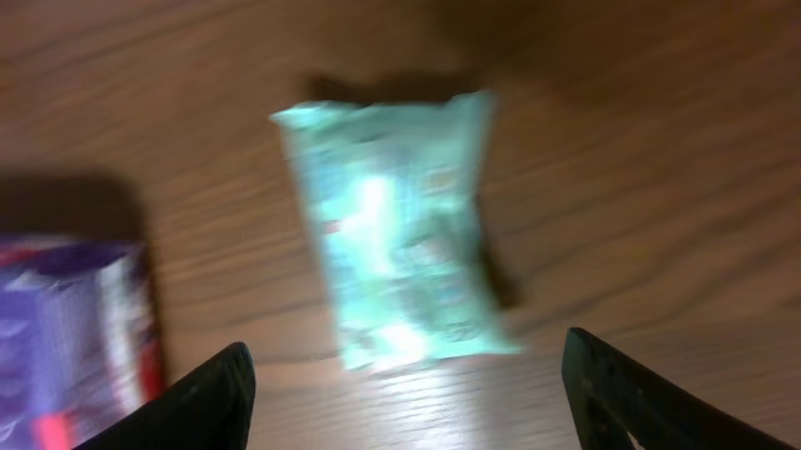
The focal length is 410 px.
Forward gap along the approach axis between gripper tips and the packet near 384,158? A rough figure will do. approx. 8 centimeters
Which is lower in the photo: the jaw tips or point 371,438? point 371,438
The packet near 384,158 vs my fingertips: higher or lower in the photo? higher
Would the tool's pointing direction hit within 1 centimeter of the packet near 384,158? no
